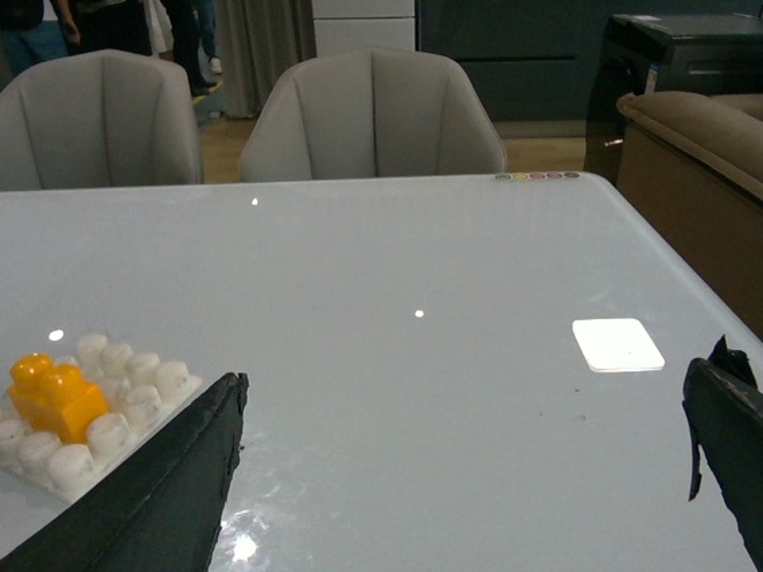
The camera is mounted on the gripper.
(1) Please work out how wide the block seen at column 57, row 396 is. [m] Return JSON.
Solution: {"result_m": 0.070}
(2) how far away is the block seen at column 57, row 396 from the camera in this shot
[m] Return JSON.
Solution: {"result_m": 0.381}
